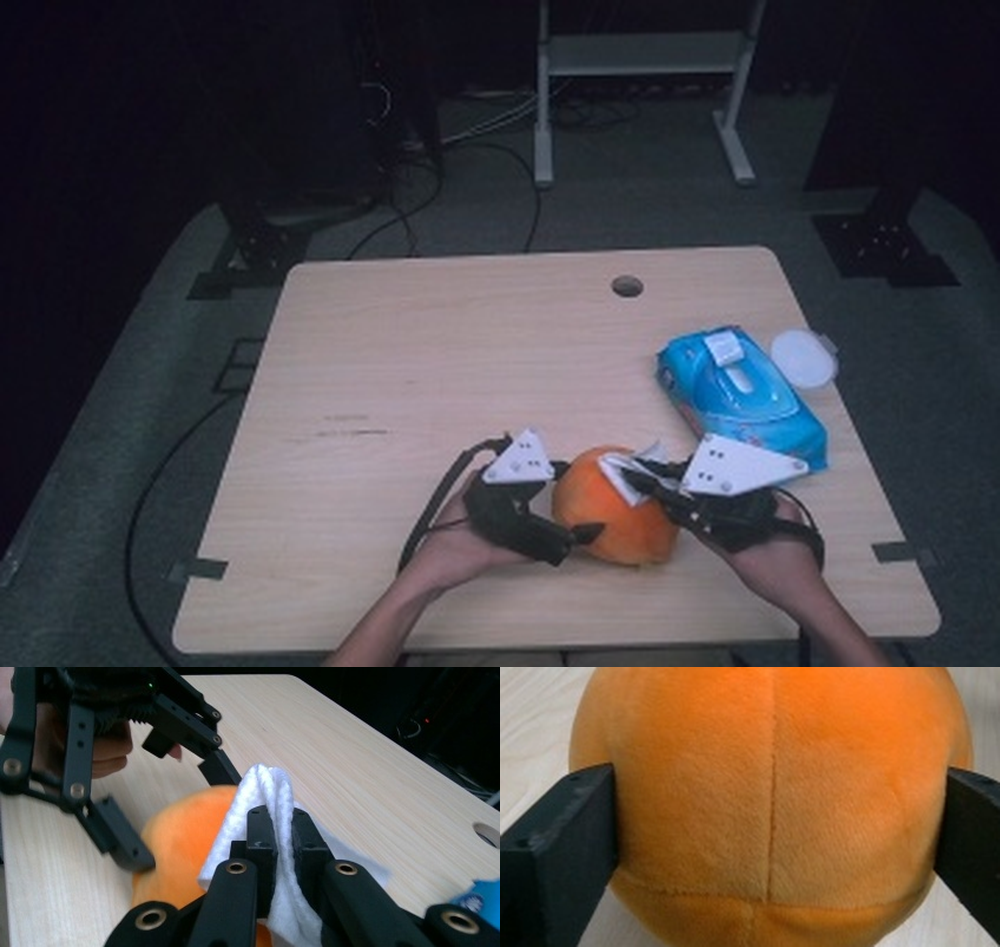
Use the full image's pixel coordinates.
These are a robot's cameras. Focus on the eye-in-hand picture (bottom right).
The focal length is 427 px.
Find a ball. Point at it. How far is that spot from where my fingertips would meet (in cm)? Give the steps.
Where the fingertips would meet: pixel (771, 789), depth: about 11.4 cm
Ball: pixel (771, 770), depth: about 7.2 cm
Forward = object depth - fingertip depth = 7.2 - 11.4 = -4.2 cm
Right of the fingertips: about -0.3 cm
Down from the fingertips: about -0.6 cm
Total distance = sqrt(forward^2 + right^2 + down^2) = sqrt((-4.2)^2 + (-0.3)^2 + (-0.6)^2) = 4.3 cm
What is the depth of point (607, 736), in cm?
8.7
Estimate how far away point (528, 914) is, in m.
0.062
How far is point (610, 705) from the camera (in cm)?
8.6
